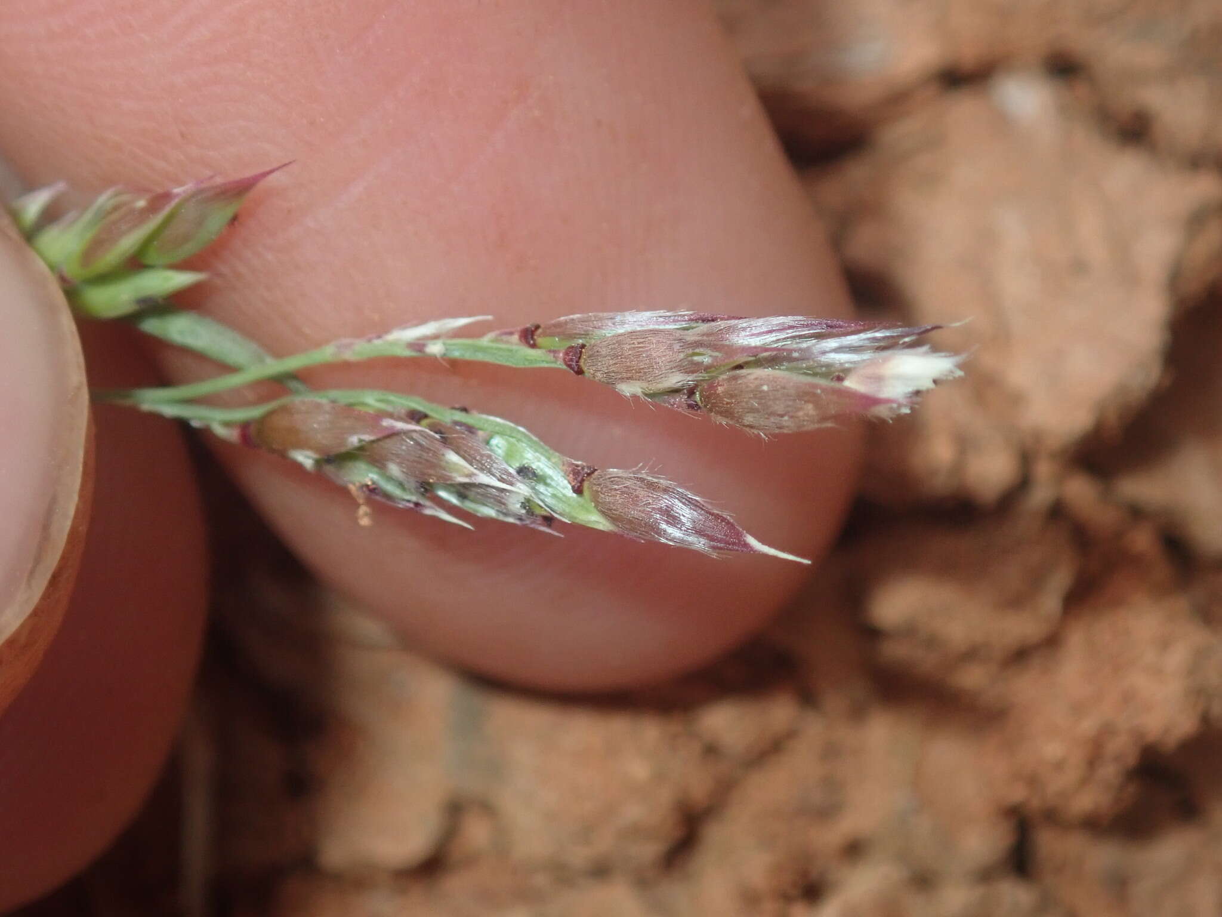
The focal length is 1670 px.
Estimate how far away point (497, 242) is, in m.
0.050
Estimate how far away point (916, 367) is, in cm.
3.7
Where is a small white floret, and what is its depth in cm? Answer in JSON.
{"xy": [903, 373], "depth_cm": 3.7}
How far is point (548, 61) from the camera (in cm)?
4.9
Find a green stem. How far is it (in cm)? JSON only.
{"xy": [388, 403], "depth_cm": 4.5}
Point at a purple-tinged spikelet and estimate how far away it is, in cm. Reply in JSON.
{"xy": [749, 363], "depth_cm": 3.9}
